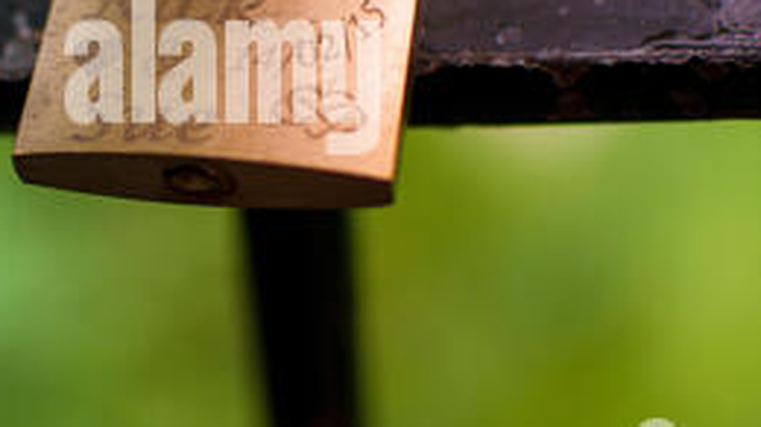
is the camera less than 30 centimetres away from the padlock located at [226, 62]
Yes.
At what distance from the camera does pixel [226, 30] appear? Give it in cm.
About 18.0 centimetres.
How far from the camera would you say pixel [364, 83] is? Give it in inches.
About 7.0 inches.
